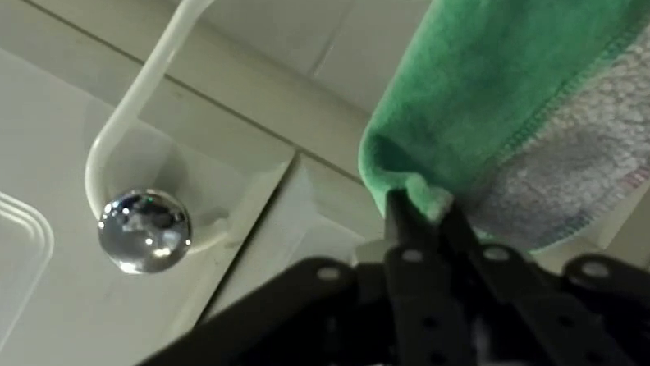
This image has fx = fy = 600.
**Going by depth from the camera, is the green cloth located at (550, 40) the nearer one relative to pixel (169, 61)? Answer yes or no.**
yes

**camera to pixel (127, 349) distance pls
Report lengths in cm. Say it as you would aloud.**
twenty-four centimetres

**Give the range difference of pixel (352, 70) relative to pixel (419, 115). Report lengths in cm. Say it as you would aloud.**
thirty-five centimetres

**Which one is more distant from the lens: pixel (452, 344) or pixel (432, 67)?**
pixel (432, 67)

**What's the z-distance of pixel (547, 220) from the camera in cm? Say it as you would aloud.**
seventeen centimetres

**What distance separates pixel (169, 61) from the green cloth located at (550, 40) in cm? Say it as you would aloud.**
twelve centimetres

**In three-dimensional space, how far apart are pixel (352, 70) and pixel (547, 220) in cm? Say it as you would aloud.**
thirty-six centimetres

